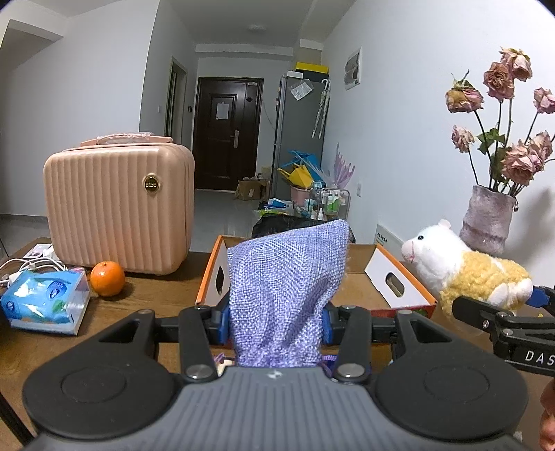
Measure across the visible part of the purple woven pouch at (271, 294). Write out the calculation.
True size ≈ 5.3 cm
Endpoints: (229, 297), (334, 292)
Size in pixels = √((334 − 229)² + (297 − 292)²) = 105 px
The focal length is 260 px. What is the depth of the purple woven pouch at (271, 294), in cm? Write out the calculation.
Distance = focal length × true size / size in pixels = 260 × 5.3 / 105 = 13.1 cm
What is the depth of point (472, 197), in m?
0.50
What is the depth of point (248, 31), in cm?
304.0
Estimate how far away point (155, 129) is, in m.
2.68
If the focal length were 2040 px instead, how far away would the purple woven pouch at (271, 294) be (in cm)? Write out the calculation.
Distance = focal length × true size / size in pixels = 2040 × 5.3 / 105 = 103.0 cm
